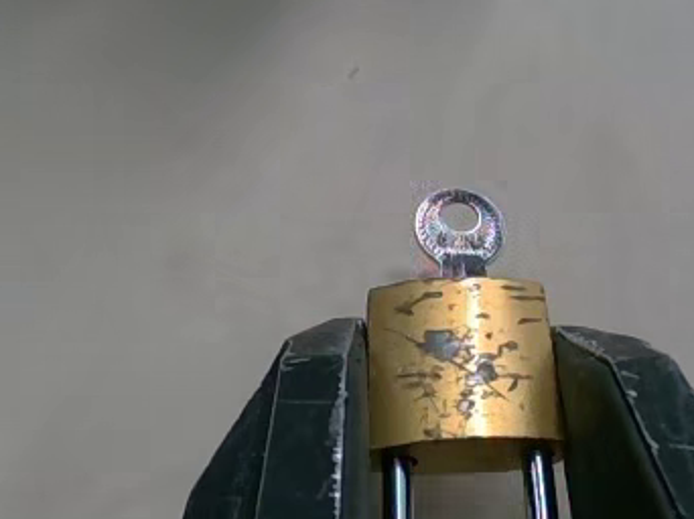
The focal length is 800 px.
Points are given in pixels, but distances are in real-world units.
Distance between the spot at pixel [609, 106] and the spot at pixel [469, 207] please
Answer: 7.8 cm
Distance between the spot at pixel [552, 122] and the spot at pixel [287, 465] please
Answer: 12.6 cm
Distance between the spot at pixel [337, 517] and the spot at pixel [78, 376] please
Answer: 7.2 cm
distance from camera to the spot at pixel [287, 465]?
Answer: 6.8 cm
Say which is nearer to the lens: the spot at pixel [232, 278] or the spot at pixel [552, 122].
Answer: the spot at pixel [232, 278]
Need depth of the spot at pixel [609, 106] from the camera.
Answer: 18.0 cm
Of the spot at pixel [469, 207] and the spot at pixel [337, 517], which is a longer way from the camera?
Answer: the spot at pixel [469, 207]
